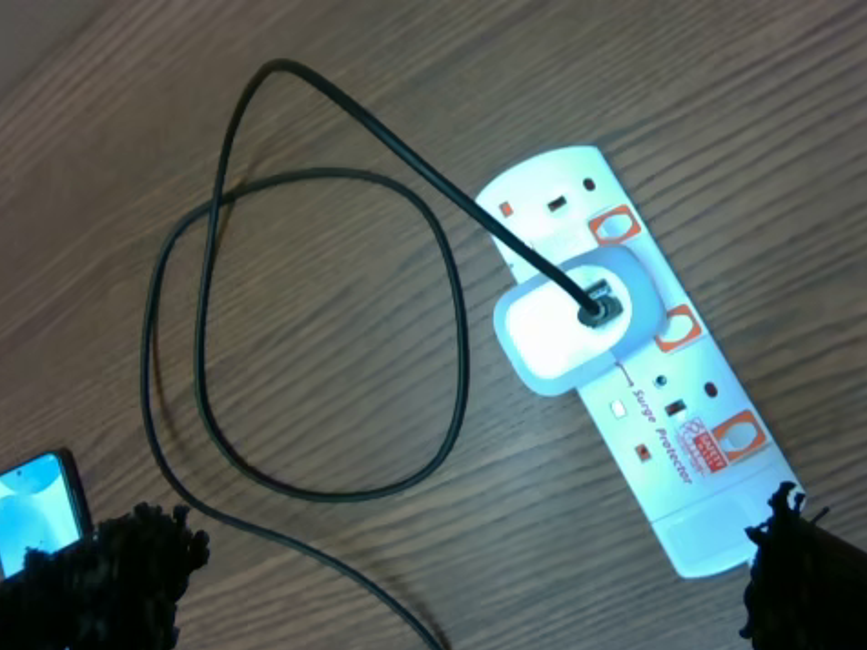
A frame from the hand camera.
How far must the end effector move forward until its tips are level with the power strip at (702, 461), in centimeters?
14.0
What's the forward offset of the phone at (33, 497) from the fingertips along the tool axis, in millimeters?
230
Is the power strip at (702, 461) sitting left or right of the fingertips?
right
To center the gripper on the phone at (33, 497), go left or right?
left
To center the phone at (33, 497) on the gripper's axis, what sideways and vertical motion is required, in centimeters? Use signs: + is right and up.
[-29.3, -19.3]
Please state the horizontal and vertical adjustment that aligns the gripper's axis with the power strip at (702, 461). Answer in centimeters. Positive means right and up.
[9.9, -9.2]
